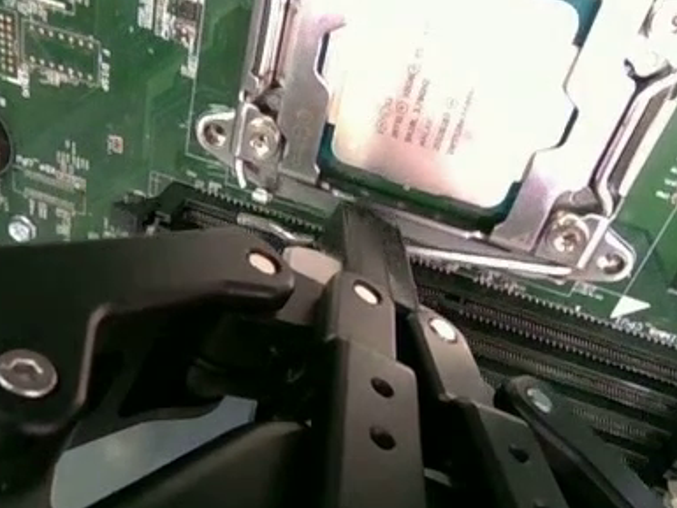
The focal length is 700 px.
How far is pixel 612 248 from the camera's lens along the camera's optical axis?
156mm

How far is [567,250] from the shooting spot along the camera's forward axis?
0.500ft

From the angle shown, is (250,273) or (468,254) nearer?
(250,273)

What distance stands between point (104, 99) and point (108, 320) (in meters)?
0.098

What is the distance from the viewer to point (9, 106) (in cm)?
17.5

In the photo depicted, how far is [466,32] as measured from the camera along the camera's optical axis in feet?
0.439

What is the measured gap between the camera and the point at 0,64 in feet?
0.556

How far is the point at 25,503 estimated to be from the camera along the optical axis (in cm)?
6.9

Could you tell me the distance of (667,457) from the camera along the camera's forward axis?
6.70 inches

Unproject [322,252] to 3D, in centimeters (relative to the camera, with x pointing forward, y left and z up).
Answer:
(14.9, 0.3, 0.0)

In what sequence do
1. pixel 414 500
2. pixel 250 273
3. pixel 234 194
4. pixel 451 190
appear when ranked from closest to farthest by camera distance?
pixel 414 500 < pixel 250 273 < pixel 451 190 < pixel 234 194

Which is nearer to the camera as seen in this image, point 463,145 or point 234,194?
point 463,145

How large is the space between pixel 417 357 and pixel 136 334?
50mm

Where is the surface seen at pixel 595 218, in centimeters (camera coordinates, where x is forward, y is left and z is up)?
(14.9, -5.4, 0.7)

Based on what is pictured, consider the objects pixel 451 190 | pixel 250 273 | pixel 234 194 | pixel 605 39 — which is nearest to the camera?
pixel 250 273

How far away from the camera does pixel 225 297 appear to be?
10.3 cm

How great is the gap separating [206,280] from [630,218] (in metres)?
0.098

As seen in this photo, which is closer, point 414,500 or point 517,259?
point 414,500

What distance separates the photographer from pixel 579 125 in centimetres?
13.9

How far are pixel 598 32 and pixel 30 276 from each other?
0.346 ft

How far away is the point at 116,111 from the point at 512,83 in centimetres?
9.3

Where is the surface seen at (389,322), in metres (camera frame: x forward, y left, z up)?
(0.117, -0.008, -0.012)

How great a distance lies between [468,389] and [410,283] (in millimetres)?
32
